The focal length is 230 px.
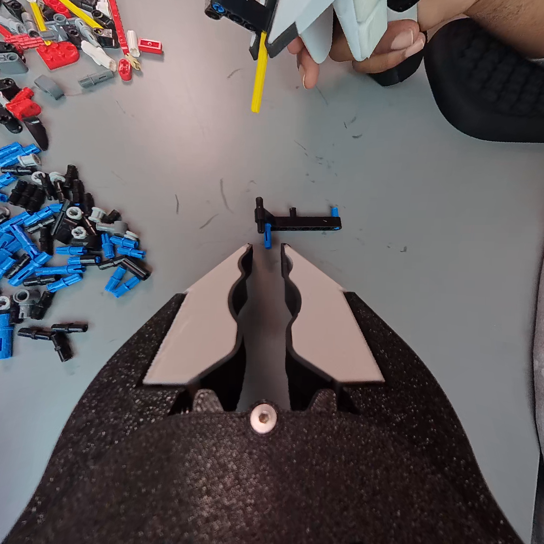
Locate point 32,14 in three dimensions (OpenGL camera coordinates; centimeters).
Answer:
(-17.8, 19.2, -17.0)

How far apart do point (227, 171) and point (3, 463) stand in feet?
0.678

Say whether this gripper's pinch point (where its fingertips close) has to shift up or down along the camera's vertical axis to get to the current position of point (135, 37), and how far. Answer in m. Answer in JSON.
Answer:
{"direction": "up", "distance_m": 0.163}

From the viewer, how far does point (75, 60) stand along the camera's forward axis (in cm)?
16.7

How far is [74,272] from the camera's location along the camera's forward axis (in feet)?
0.443

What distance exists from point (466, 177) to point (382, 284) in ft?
0.442

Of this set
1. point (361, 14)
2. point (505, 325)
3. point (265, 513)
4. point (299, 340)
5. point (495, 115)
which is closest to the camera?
point (265, 513)

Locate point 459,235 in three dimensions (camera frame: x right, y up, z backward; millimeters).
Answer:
(156, 30, -189)

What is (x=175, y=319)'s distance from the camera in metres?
0.083

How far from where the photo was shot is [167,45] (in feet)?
0.602

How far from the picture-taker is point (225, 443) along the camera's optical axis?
0.156ft

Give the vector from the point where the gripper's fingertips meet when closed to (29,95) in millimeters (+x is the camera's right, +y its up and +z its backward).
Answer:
(-165, 105, -3)

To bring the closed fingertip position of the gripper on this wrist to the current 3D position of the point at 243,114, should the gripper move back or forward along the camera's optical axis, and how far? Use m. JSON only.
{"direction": "forward", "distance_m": 0.029}

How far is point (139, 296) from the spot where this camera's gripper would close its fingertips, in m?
0.088

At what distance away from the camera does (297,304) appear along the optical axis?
95mm

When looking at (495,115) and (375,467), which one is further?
(495,115)

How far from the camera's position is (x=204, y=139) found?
17.2cm

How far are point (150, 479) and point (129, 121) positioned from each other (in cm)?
20.8

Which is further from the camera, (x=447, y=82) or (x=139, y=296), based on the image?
(x=447, y=82)

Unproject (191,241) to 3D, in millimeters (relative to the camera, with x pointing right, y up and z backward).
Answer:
(-54, 21, -154)

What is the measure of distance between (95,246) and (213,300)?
100 mm

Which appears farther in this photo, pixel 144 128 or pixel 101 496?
pixel 144 128

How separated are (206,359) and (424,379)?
0.063m

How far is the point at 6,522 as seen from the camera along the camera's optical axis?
110 mm

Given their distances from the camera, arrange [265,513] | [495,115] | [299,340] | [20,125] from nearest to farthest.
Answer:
[265,513]
[299,340]
[20,125]
[495,115]

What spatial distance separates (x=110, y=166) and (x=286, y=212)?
0.126m

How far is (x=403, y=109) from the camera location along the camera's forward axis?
209mm
